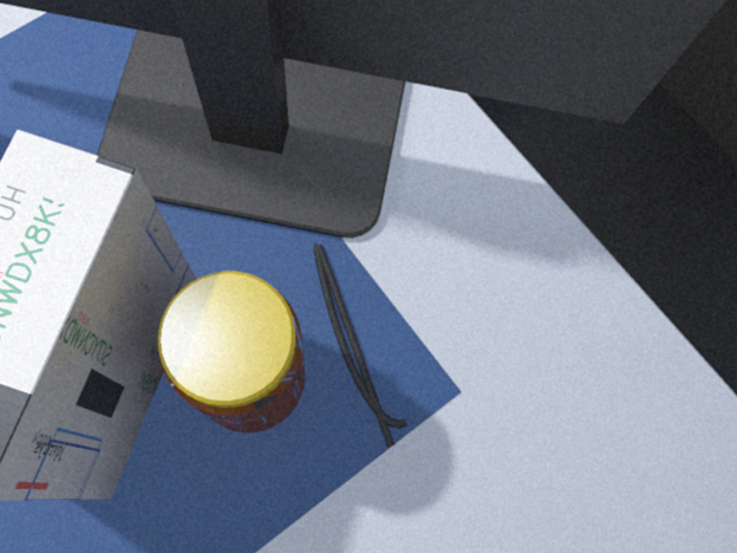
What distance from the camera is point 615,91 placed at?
45.8 centimetres

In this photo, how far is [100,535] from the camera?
1.611 ft

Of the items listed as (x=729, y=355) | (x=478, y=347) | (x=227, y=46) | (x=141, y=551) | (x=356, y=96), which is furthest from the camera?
(x=729, y=355)

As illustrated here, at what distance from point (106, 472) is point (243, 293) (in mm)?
168

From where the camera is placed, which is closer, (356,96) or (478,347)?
(478,347)

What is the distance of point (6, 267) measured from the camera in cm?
33.2

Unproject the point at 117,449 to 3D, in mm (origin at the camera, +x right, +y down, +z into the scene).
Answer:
(-161, 111, 473)

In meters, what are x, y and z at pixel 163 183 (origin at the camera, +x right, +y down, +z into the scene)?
(-0.154, -0.070, 0.554)

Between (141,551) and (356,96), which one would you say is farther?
(356,96)

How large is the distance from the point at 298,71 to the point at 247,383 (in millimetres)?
301

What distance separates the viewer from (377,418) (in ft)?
1.71

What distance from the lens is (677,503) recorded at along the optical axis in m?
0.52

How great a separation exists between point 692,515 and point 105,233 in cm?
43.3

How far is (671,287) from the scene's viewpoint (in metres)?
1.39

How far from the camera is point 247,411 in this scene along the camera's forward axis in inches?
15.58

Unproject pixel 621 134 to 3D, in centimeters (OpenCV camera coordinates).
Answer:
(50.0, -28.1, 147.3)

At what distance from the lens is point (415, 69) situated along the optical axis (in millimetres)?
473

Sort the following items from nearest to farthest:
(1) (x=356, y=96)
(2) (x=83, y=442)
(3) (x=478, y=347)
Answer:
(2) (x=83, y=442)
(3) (x=478, y=347)
(1) (x=356, y=96)

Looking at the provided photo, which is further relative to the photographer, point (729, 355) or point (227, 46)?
point (729, 355)

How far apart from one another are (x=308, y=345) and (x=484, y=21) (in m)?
0.25

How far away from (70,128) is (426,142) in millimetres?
279

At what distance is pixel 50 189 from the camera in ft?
1.13

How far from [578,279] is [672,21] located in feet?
0.73
